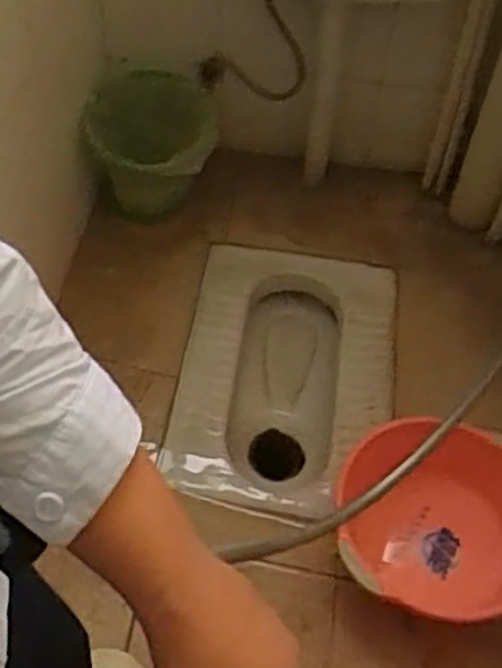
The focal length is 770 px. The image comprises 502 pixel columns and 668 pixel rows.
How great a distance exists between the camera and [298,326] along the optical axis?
152.9 cm

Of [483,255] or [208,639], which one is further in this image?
[483,255]

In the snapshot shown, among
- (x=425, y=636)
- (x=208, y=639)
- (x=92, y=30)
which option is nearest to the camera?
(x=208, y=639)

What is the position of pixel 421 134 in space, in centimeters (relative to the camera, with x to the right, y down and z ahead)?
(33.1, -39.6, 151.9)

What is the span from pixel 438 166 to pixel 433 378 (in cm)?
42.4

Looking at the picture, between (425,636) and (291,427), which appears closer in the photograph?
(425,636)

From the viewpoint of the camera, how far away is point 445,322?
142.9cm

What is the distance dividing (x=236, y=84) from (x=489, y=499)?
0.816 meters

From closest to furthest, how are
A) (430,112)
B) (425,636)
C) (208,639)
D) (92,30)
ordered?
1. (208,639)
2. (425,636)
3. (92,30)
4. (430,112)

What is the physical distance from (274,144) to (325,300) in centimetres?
32.8

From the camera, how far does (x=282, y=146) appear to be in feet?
4.990

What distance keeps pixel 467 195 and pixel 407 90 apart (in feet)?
0.750

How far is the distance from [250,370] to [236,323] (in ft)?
0.398

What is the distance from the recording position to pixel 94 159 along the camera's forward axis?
53.91 inches

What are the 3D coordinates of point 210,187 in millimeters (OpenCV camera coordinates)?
(-79, -288, 1479)

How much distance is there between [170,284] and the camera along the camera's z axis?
1451mm

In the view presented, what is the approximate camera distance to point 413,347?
1426 millimetres

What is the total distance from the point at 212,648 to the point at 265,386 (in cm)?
114.8

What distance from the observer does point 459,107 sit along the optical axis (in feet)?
4.719

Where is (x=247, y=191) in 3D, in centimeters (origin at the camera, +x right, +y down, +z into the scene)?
(-0.7, -28.3, 150.2)

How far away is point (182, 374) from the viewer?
1400mm

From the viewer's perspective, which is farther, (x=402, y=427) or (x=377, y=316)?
(x=377, y=316)

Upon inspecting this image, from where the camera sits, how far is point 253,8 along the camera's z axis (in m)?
1.245
